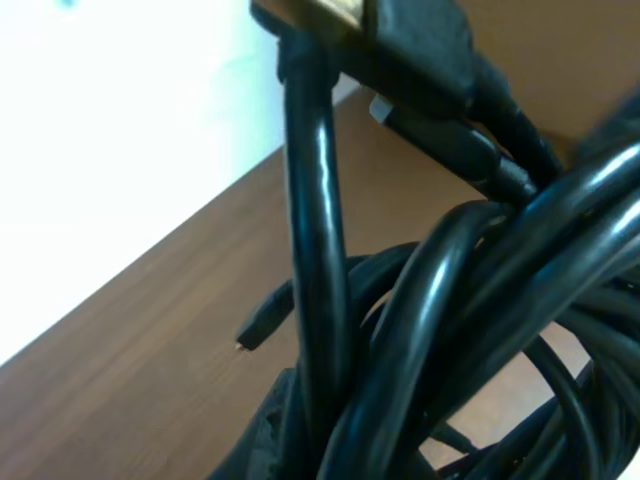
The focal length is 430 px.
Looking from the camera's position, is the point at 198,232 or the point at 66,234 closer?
the point at 66,234

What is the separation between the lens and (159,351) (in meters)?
0.535

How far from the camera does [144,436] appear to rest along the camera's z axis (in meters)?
0.462

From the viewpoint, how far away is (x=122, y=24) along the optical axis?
504 millimetres

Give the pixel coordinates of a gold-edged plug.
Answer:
(318, 15)

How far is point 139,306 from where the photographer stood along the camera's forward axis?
0.586m

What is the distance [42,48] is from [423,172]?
0.556 metres

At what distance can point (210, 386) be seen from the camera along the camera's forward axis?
1.629 feet

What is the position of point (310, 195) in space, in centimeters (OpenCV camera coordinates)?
(-0.2, -0.7, 7.1)

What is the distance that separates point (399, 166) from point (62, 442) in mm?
616

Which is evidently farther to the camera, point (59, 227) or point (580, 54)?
point (580, 54)

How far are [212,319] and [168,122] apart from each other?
0.277 m

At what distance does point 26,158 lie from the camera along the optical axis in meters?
0.474

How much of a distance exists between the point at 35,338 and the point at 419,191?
1.920ft

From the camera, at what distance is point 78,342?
0.554 metres

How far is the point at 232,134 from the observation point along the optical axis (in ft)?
2.335

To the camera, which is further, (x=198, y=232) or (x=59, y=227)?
(x=198, y=232)

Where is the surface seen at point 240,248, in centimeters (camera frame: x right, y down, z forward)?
(-11.7, 1.3, 64.9)
